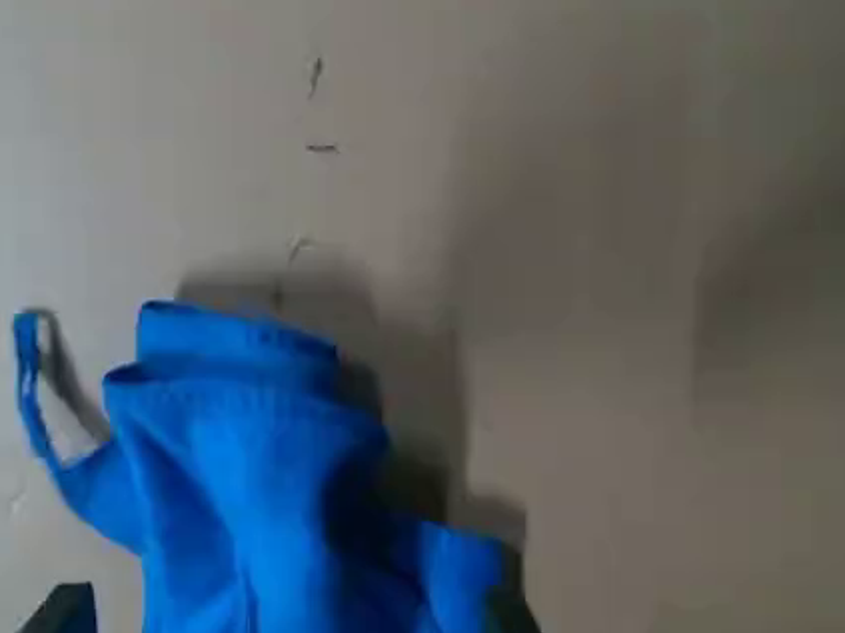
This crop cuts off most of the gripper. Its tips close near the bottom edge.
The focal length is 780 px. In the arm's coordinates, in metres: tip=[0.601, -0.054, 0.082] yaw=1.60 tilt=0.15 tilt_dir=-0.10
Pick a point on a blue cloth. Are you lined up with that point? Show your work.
Blue cloth: at (274, 552)
Spot straight below the gripper: (306, 505)
Offset right in the image ≈ -0.008 m
Offset up in the image ≈ -0.015 m
Image right, in the arm's axes = (cos(yaw), sin(yaw)) = (cos(1.60), sin(1.60)) = (-0.029, 1.000)
Image up, in the arm's axes = (-sin(yaw), cos(yaw)) = (-1.000, -0.029)
Move = offset right × image right + offset up × image up = -0.008 × (-0.029, 1.000) + (-0.015) × (-1.000, -0.029) = (0.015, -0.008) m
Goal = tip + move = (0.601, -0.054) + (0.015, -0.008) = (0.616, -0.062) m
Length of the move = √(0.015² + (-0.008)²) = 0.017 m
Lined up (within 0.02 m)? 0.017 < 0.02, so yes
